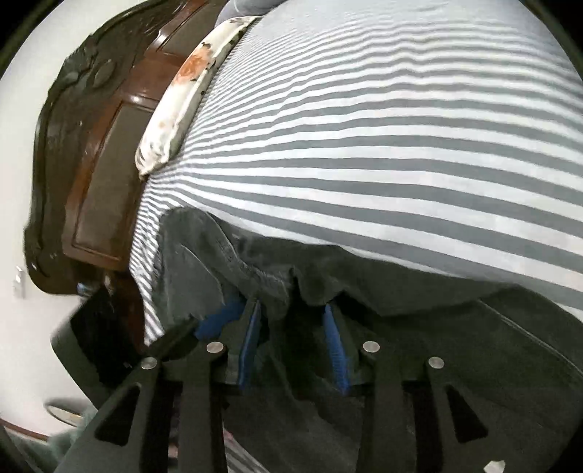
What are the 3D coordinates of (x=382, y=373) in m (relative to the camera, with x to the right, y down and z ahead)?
(0.030, 0.040, 0.059)

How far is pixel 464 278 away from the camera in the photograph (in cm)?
8.1

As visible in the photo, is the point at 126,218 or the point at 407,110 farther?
the point at 126,218

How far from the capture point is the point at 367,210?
0.122 metres

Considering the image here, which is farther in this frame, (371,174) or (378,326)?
(371,174)

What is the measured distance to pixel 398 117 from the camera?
0.379 feet

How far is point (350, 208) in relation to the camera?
0.428 feet

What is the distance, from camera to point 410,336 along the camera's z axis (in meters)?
0.093

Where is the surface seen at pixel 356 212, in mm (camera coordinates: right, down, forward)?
(39, -21, 127)

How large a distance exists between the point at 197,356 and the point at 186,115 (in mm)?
595

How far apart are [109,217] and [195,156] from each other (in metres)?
0.705

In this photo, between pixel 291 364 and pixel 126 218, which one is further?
pixel 126 218

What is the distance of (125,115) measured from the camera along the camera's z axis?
674 mm

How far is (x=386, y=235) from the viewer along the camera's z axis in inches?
4.39

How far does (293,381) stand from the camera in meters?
0.119

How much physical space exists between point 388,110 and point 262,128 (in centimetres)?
14.6

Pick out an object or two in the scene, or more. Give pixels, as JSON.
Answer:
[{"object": "dark wooden headboard", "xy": [108, 145]}]

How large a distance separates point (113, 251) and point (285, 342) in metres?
0.983
